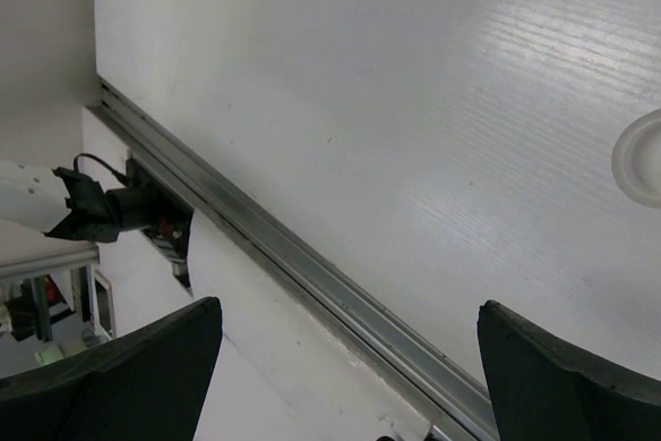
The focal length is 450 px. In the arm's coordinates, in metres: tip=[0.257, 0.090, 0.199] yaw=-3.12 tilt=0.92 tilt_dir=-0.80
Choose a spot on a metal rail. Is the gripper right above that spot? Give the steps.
Metal rail: at (449, 397)
Where the gripper would land: (551, 227)
Error right in the image: about -0.072 m
Error up in the image: about -0.157 m
Image right, in the arm's axes = (cos(yaw), sin(yaw)) = (cos(-3.12), sin(-3.12)) = (-1.000, -0.022)
Image up, in the arm's axes = (-sin(yaw), cos(yaw)) = (0.022, -1.000)
Move = error right * image right + error up * image up = -0.072 * (-1.000, -0.022) + (-0.157) * (0.022, -1.000) = (0.069, 0.159) m
Goal = tip + move = (0.257, 0.090) + (0.069, 0.159) = (0.326, 0.249) m
Distance to move = sqrt(0.069^2 + 0.159^2) = 0.173 m
Lined up (within 0.02 m)? 0.173 >= 0.02, so no
